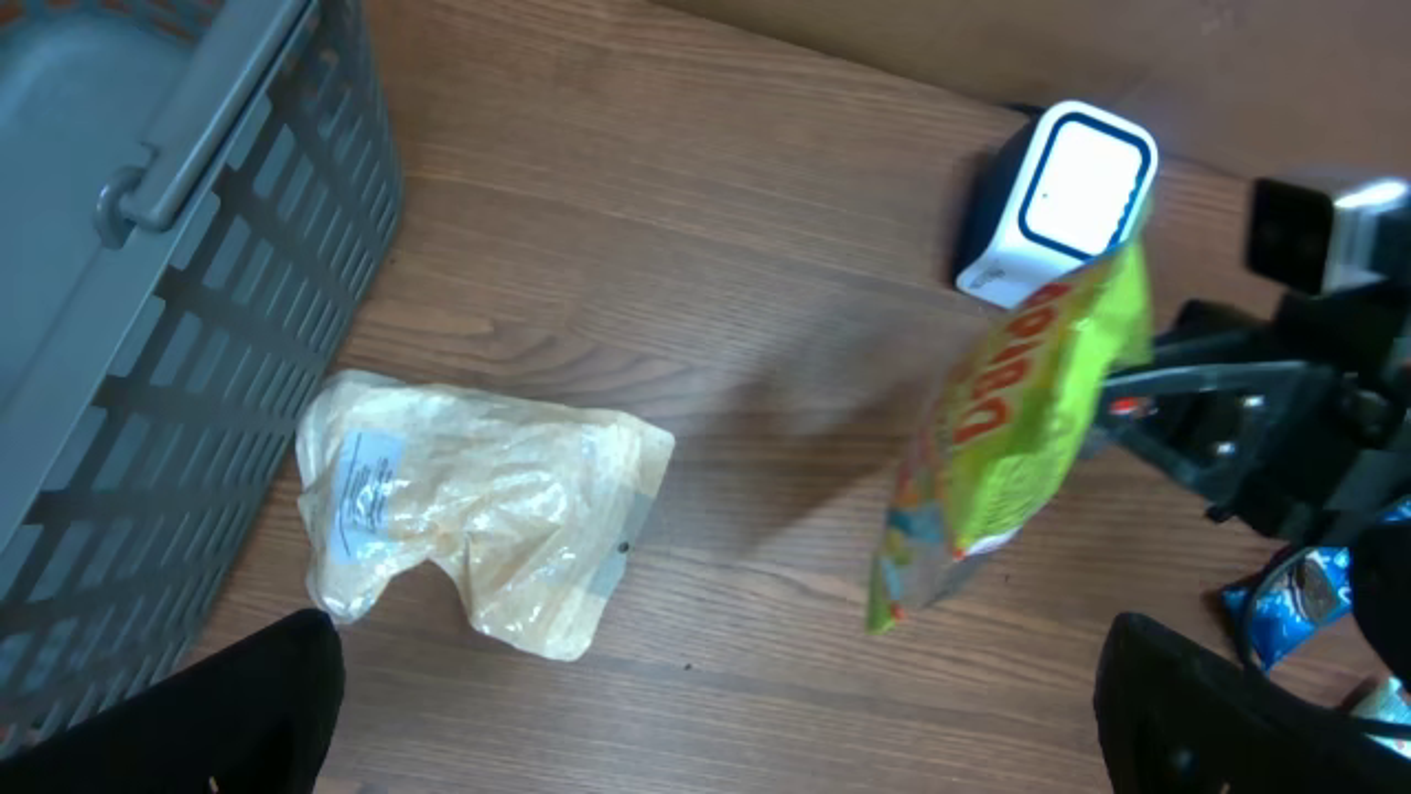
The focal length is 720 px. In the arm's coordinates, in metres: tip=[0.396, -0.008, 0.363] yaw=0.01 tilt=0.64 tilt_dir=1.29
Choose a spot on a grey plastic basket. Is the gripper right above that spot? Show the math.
Grey plastic basket: at (203, 177)
Where the gripper would land: (585, 541)
Offset right in the image ≈ -0.117 m
Offset up in the image ≈ 0.106 m
Image right, in the arm's axes = (cos(yaw), sin(yaw)) = (cos(0.01), sin(0.01)) = (1.000, 0.010)
Image up, in the arm's axes = (-sin(yaw), cos(yaw)) = (-0.010, 1.000)
Move = offset right · image right + offset up · image up = -0.117 · (1.000, 0.010) + 0.106 · (-0.010, 1.000) = (-0.118, 0.105) m
Goal = tip + move = (0.396, -0.008) + (-0.118, 0.105) = (0.278, 0.097) m
Distance to move = √((-0.118)² + 0.105²) = 0.158 m
Lined up (within 0.02 m)? 0.158 ≥ 0.02, so no
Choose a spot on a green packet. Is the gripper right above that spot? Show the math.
Green packet: at (1021, 440)
Where the gripper would land: (585, 541)
Offset right in the image ≈ 0.107 m
Offset up in the image ≈ 0.039 m
Image right, in the arm's axes = (cos(yaw), sin(yaw)) = (cos(0.01), sin(0.01)) = (1.000, 0.010)
Image up, in the arm's axes = (-sin(yaw), cos(yaw)) = (-0.010, 1.000)
Move = offset right · image right + offset up · image up = 0.107 · (1.000, 0.010) + 0.039 · (-0.010, 1.000) = (0.107, 0.040) m
Goal = tip + move = (0.396, -0.008) + (0.107, 0.040) = (0.503, 0.032) m
Distance to move = √(0.107² + 0.040²) = 0.114 m
Lined up (within 0.02 m)? 0.114 ≥ 0.02, so no
